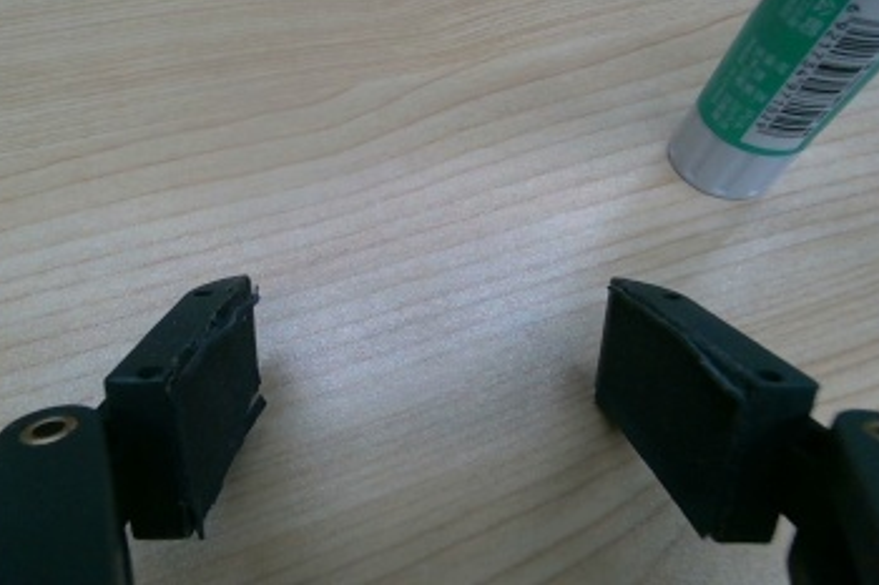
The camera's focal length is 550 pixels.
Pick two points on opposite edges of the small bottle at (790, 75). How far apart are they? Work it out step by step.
Actual size ≈ 2.4 cm
Edges: (743, 31), (832, 116)
Size in pixels = √((832 - 743)² + (116 - 31)²) = 123 px
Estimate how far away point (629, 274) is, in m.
0.119
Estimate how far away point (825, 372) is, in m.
0.107
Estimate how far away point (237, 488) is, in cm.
9.7
